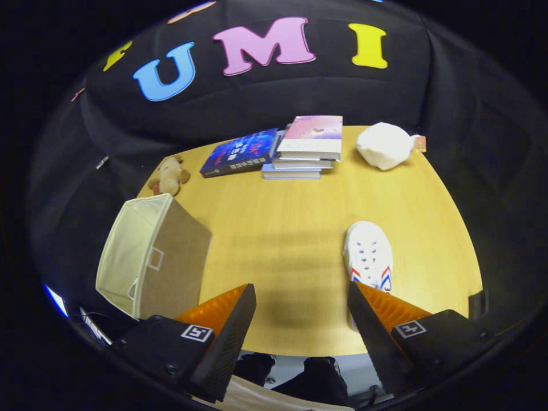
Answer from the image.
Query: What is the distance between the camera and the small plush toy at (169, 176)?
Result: 62.5 cm
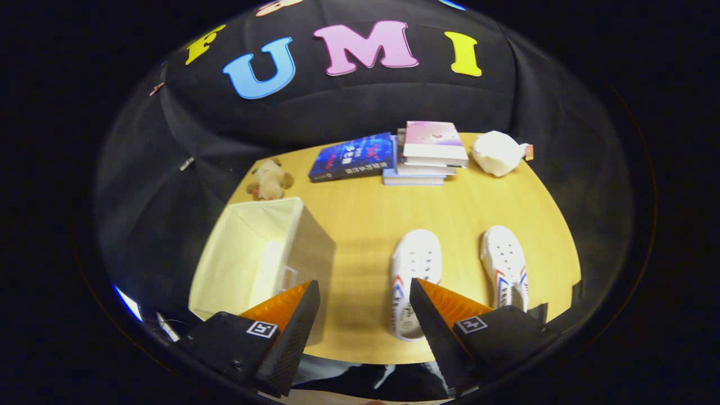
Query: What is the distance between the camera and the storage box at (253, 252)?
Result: 37.4 cm
